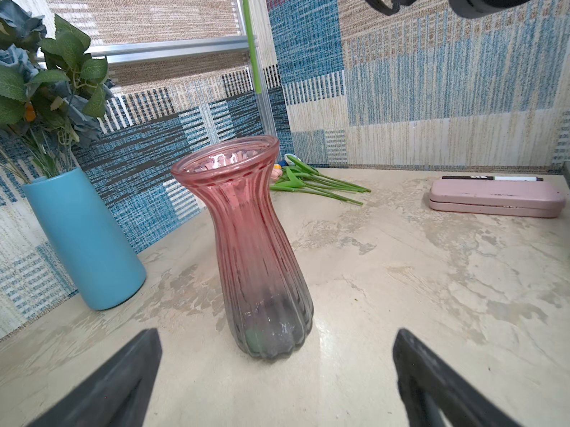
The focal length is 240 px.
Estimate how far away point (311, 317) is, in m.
0.281
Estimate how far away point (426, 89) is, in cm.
56.1
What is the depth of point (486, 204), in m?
0.393
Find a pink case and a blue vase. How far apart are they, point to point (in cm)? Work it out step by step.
Pink case: at (496, 197), depth ≈ 38.3 cm
Blue vase: at (104, 267), depth ≈ 38.9 cm
Offset in the image plane ≈ 63.7 cm
Depth offset = 38.9 − 38.3 = 0.6 cm
Straight-line distance = √(offset in the image plane² + depth offset²) = √(63.7² + 0.6²) = 63.7 cm
